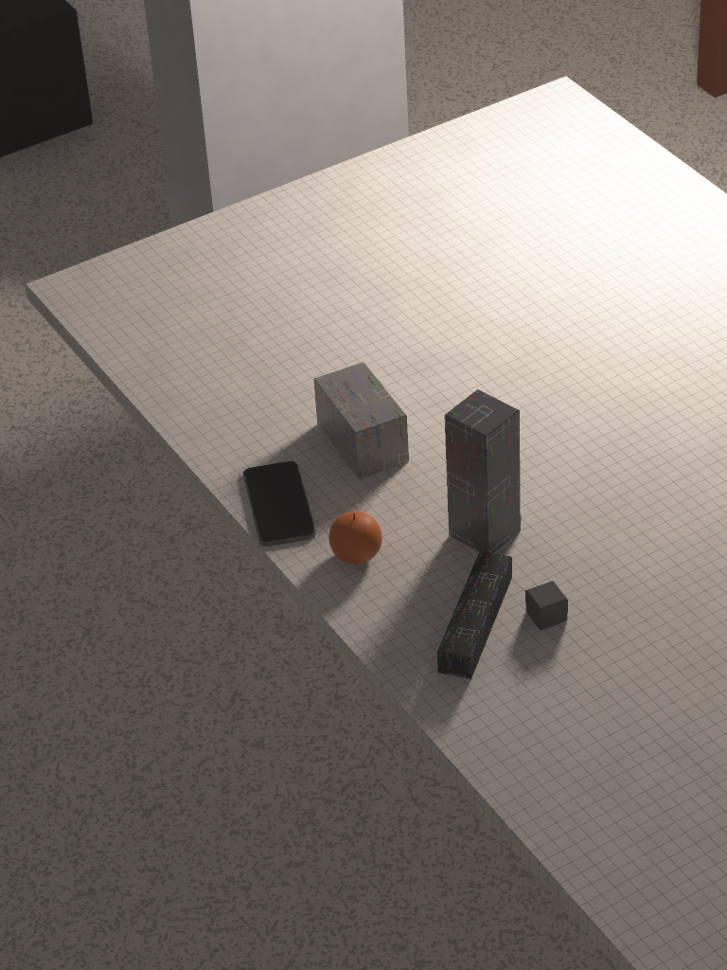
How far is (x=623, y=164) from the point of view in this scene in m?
3.69

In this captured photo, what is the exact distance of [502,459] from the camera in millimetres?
2948

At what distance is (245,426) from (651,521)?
58.3 centimetres

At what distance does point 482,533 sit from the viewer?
118.52 inches

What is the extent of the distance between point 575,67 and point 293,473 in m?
2.20

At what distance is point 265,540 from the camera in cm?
306.3

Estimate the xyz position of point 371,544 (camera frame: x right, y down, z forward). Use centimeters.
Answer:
(1.0, 7.5, 299.7)

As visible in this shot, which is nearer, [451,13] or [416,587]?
[416,587]

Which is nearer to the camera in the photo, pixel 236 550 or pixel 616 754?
pixel 616 754

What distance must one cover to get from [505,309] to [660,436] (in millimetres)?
357

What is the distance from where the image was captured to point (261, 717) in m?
3.70

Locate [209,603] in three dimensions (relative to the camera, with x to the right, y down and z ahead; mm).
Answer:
(-254, 196, 3898)

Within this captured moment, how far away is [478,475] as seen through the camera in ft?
9.67

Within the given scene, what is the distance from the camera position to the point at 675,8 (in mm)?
5264

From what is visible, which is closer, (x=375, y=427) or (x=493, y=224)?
(x=375, y=427)

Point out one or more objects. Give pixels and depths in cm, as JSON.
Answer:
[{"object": "block", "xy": [546, 605], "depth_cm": 290.2}]

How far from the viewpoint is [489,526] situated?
117.93 inches

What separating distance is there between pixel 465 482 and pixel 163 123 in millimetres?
1539
